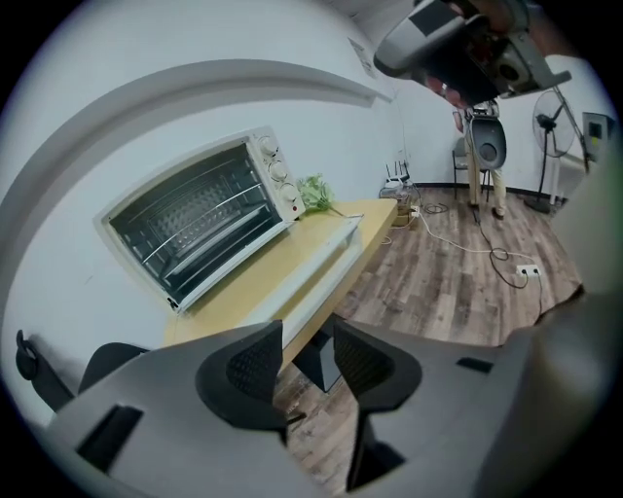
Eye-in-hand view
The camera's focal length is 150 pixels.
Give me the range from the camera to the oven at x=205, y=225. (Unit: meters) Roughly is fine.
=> 0.45 m.
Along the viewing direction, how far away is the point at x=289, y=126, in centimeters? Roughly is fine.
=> 74 cm.
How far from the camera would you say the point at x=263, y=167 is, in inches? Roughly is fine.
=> 12 in.
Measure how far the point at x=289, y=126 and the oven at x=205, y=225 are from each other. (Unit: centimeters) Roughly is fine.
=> 76 cm.
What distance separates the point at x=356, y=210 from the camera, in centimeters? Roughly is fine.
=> 36 cm.
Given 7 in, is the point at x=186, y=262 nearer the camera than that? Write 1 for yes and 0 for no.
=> 0
